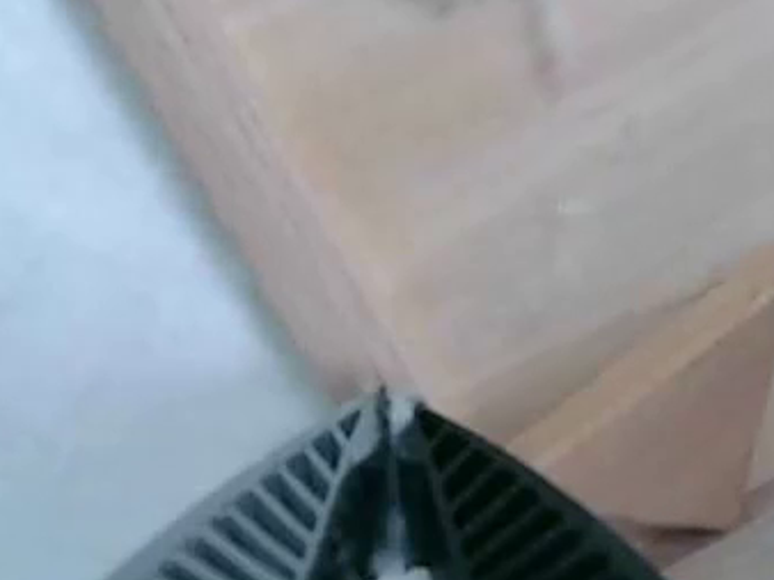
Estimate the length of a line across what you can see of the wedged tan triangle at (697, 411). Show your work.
True size ≈ 2.3 cm
Edge pixels: (640, 340), (748, 474)
Apparent size = √((748 − 640)² + (474 − 340)²) = 172 px
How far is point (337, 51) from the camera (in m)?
0.119
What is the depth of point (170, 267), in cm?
12.2
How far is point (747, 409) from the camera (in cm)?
13.0
